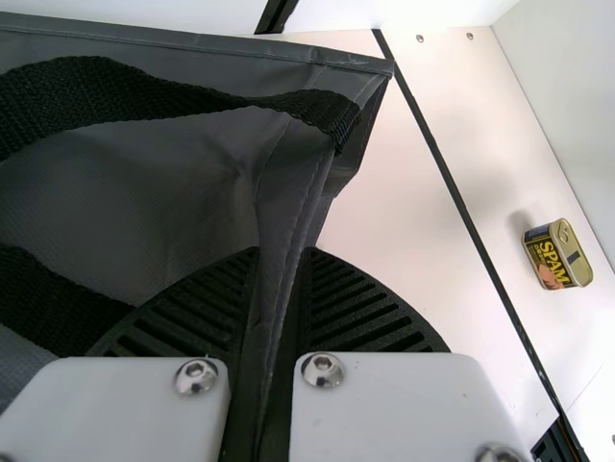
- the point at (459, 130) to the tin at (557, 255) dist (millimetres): 232
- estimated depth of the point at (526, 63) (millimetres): 686
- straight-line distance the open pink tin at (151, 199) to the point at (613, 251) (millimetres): No open pink tin in this image.
